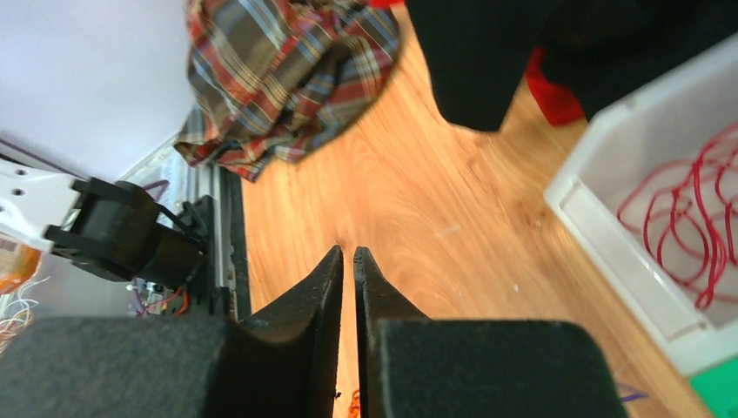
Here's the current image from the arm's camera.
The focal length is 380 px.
distance the plaid cloth located at (286, 70) and the spot at pixel (469, 91) 26.9cm.
Is the plaid cloth located at (286, 70) or the spot at pixel (51, 39) the nearer one? The plaid cloth located at (286, 70).
Of the spot at pixel (528, 100) and the spot at pixel (723, 249), which sits deeper in the scene? The spot at pixel (528, 100).
